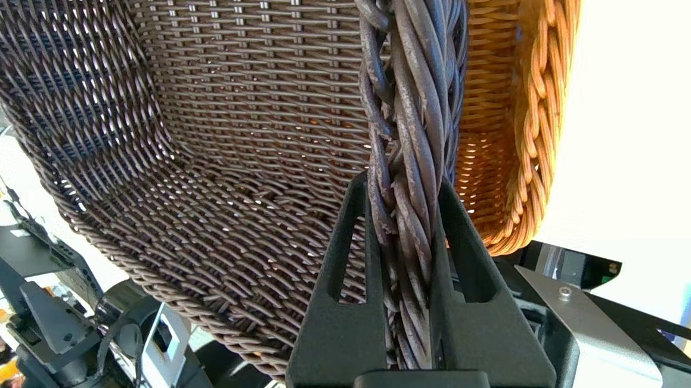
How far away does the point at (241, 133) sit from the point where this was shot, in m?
0.293 m
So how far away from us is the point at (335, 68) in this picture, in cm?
24.4 cm
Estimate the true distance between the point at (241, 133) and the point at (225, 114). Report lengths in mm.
20 mm
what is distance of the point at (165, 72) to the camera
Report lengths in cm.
30.3 cm
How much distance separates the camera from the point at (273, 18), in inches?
9.7 in
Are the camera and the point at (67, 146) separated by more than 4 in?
yep
